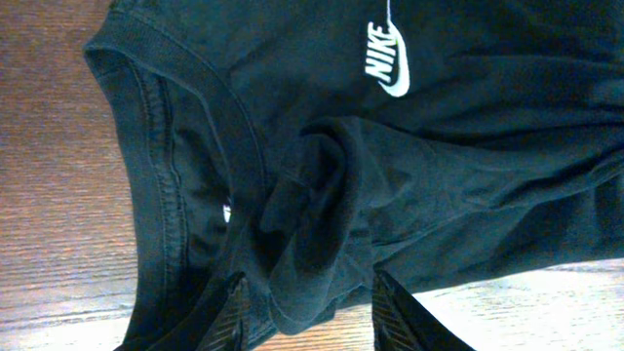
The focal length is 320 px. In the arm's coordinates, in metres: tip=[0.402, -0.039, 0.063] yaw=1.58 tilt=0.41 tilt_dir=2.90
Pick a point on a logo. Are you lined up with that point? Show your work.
Logo: pixel (386, 53)
Going straight down, the gripper lands at: (299, 246)
Gap right in the picture ~ 0.046 m
Gap up in the picture ~ 0.094 m
Picture right, in the arm's axes = (cos(yaw), sin(yaw)) = (cos(1.58), sin(1.58)) = (-0.009, 1.000)
Picture up, in the arm's axes = (-sin(yaw), cos(yaw)) = (-1.000, -0.009)
Move = gap right * picture right + gap up * picture up = 0.046 * (-0.009, 1.000) + 0.094 * (-1.000, -0.009) = (-0.094, 0.045) m
New position = tip + move = (0.402, -0.039) + (-0.094, 0.045) = (0.308, 0.006) m
Distance to move = sqrt((-0.094)**2 + 0.045**2) = 0.104 m
Lined up (within 0.02 m)? 0.104 >= 0.02, so no
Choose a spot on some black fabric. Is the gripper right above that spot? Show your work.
Black fabric: pixel (447, 183)
Going straight down, the gripper lands at: (299, 246)
Gap right in the picture ~ 0.080 m
Gap up in the picture ~ 0.026 m
Picture right, in the arm's axes = (cos(yaw), sin(yaw)) = (cos(1.58), sin(1.58)) = (-0.009, 1.000)
Picture up, in the arm's axes = (-sin(yaw), cos(yaw)) = (-1.000, -0.009)
Move = gap right * picture right + gap up * picture up = 0.080 * (-0.009, 1.000) + 0.026 * (-1.000, -0.009) = (-0.027, 0.080) m
New position = tip + move = (0.402, -0.039) + (-0.027, 0.080) = (0.375, 0.041) m
Distance to move = sqrt((-0.027)**2 + 0.080**2) = 0.084 m
Lined up (within 0.02 m)? 0.084 >= 0.02, so no
